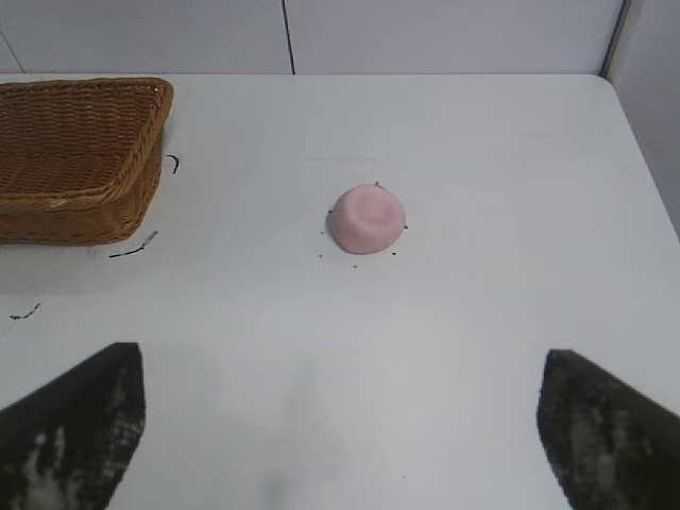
Input: Using the camera axes x right, y down, z forward, what are the x, y, z coordinates of the peach in inches?
Output: (0.8, -0.8, 18.3)
